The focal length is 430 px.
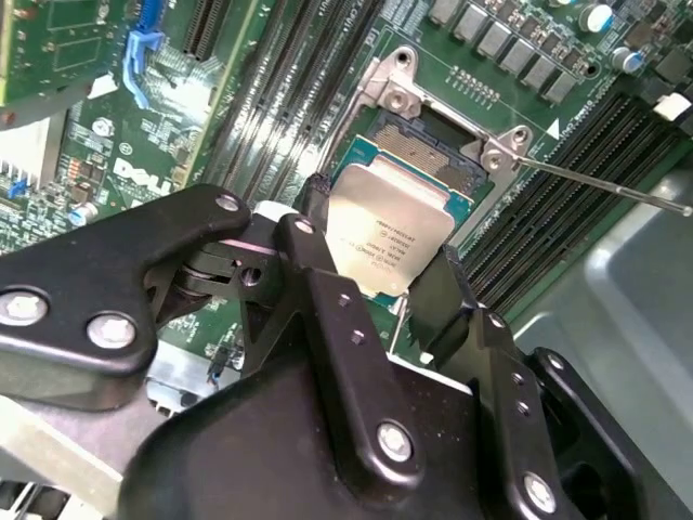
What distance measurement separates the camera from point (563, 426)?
10.2 centimetres

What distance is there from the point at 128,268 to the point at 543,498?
0.076 m

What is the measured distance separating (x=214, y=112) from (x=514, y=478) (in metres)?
0.130

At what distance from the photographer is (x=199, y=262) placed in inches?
3.86

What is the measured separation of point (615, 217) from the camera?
187mm

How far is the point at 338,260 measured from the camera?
0.493 ft

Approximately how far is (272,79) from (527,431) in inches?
5.57

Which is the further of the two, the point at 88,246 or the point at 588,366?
the point at 588,366

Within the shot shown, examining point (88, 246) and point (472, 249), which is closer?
point (88, 246)

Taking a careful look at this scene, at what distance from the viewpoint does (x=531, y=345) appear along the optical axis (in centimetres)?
20.7

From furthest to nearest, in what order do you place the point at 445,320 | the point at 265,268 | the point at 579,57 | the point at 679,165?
1. the point at 679,165
2. the point at 579,57
3. the point at 445,320
4. the point at 265,268

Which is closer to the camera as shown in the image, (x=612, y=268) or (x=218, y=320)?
(x=612, y=268)

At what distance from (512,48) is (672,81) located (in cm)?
6.1

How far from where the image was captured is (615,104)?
159 mm

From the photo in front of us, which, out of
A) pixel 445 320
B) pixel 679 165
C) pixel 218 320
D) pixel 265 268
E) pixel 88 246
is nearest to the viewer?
pixel 88 246

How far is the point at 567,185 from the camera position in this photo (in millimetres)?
177

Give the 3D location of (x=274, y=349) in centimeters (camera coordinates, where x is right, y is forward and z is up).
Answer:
(-1.5, 9.2, -2.0)

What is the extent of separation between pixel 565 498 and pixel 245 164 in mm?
154

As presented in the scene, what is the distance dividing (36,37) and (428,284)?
0.420 feet

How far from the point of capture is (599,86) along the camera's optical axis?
0.159 m

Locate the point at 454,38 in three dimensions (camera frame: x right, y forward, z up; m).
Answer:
(0.039, 0.153, 0.078)

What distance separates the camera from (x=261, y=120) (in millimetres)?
168

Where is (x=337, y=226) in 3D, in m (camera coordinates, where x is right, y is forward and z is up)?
(-0.003, 0.144, 0.010)
